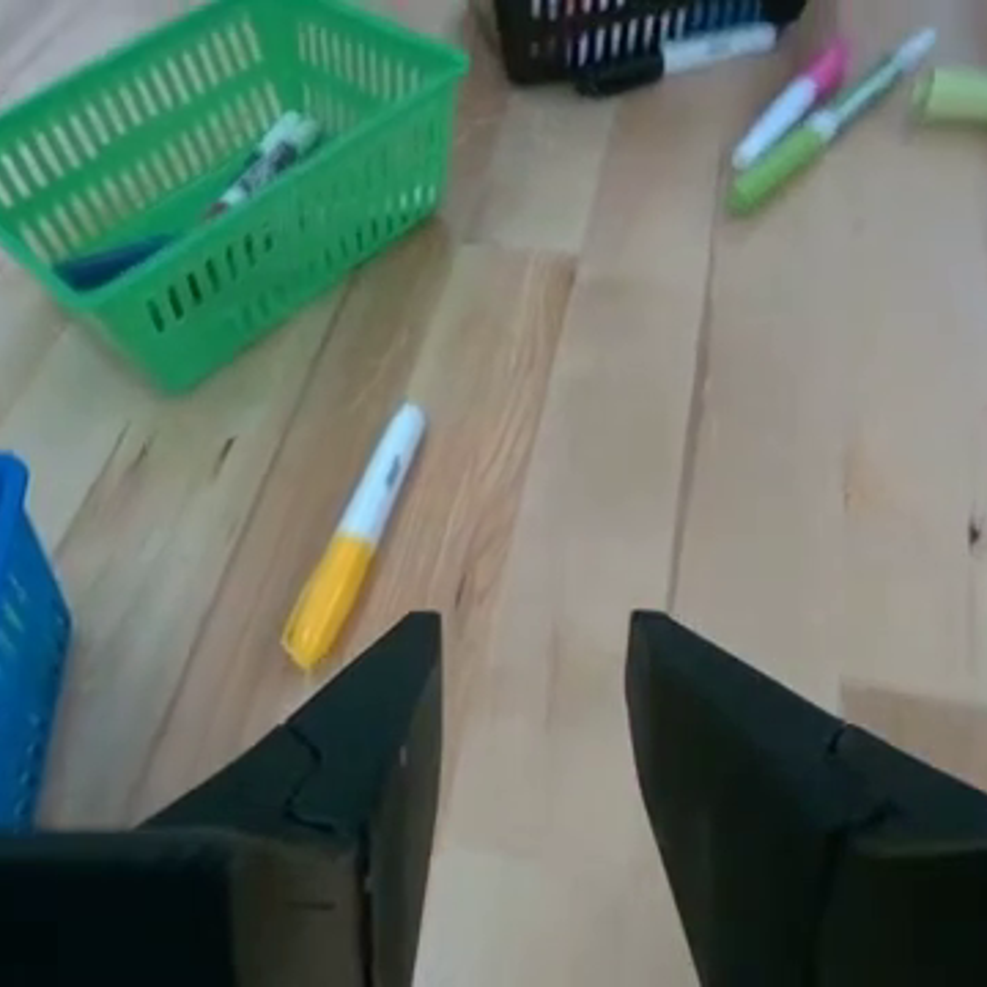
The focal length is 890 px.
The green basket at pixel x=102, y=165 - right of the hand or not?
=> No.
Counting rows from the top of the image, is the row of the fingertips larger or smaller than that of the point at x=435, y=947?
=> Smaller.
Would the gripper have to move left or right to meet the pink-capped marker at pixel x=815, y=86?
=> Right.
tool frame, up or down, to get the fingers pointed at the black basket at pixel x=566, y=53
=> Up.
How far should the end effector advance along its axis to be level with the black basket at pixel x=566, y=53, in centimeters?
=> About 29.8 cm.
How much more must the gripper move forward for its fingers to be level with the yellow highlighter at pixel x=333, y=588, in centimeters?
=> About 11.5 cm.
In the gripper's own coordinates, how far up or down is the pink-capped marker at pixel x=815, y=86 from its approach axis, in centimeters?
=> Up by 9.0 cm.
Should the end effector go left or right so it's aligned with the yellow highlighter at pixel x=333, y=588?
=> Left.
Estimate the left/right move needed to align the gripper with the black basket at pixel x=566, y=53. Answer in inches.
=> Right by 1.3 in.
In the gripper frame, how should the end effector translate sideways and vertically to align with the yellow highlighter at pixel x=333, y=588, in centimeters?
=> Left by 4.3 cm, down by 4.5 cm.
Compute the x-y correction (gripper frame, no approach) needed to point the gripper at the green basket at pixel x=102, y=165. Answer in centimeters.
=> Left by 14.2 cm, up by 6.1 cm.
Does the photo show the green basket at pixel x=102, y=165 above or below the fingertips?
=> Above.
